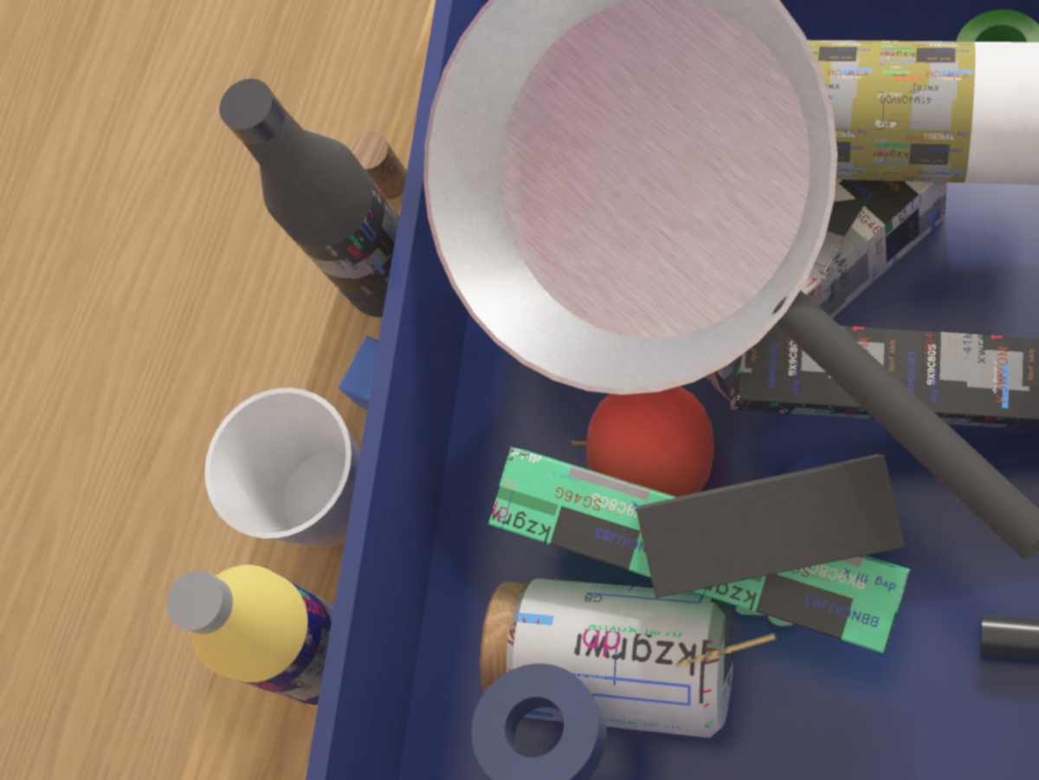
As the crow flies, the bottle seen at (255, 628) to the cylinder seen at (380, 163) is 34.0 cm.
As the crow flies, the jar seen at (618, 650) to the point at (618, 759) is 9.3 cm.
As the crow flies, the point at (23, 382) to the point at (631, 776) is 150.8 cm.
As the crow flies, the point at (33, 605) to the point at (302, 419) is 123.5 cm.
